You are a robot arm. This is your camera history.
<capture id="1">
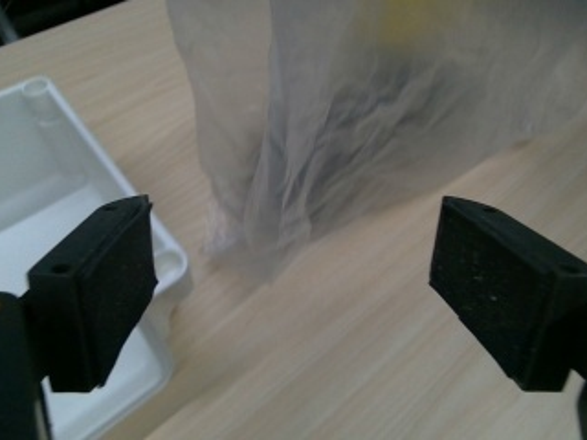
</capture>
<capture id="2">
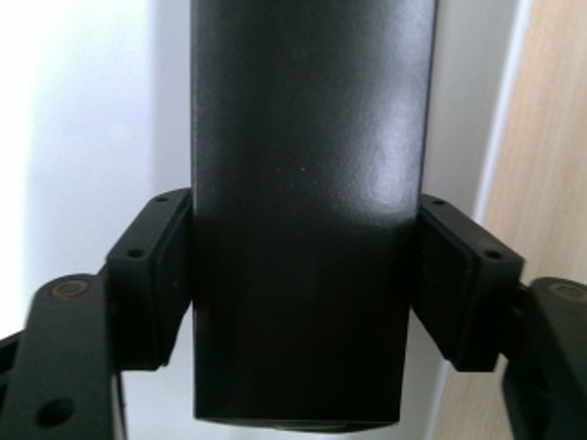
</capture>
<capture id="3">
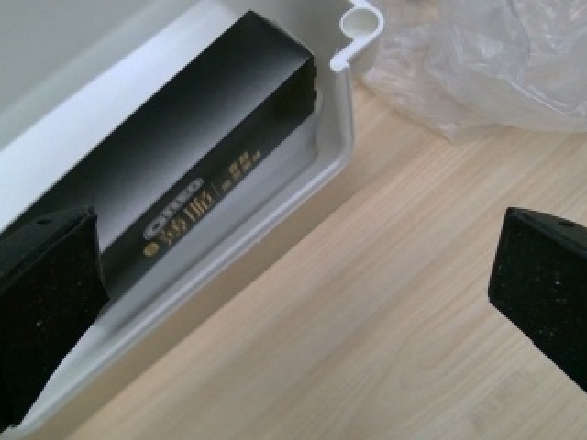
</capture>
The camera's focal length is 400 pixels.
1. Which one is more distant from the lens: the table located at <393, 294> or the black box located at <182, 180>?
The table.
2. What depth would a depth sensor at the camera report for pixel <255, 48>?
20.2 centimeters.
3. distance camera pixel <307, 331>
21.5 centimeters.
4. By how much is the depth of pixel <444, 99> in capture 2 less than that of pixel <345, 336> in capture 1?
12.0 centimeters.
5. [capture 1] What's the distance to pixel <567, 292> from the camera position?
7.2 centimeters.
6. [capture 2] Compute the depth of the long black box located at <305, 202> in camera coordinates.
9.1 centimeters.
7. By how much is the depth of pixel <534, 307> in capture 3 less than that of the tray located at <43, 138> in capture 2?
4.6 centimeters.
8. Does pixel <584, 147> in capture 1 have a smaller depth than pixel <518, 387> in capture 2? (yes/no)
No.
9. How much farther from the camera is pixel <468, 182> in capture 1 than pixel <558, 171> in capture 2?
19.2 centimeters.
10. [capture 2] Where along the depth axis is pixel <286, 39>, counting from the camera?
8.7 centimeters.
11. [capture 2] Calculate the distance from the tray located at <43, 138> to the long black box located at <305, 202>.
10.0 centimeters.
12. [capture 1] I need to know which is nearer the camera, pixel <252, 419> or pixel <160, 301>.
Pixel <160, 301>.
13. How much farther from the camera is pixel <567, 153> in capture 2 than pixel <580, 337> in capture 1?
6.7 centimeters.
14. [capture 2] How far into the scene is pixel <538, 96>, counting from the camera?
13.8 centimeters.
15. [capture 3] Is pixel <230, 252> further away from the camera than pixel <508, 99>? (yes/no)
No.
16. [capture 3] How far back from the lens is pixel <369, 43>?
17.6 centimeters.
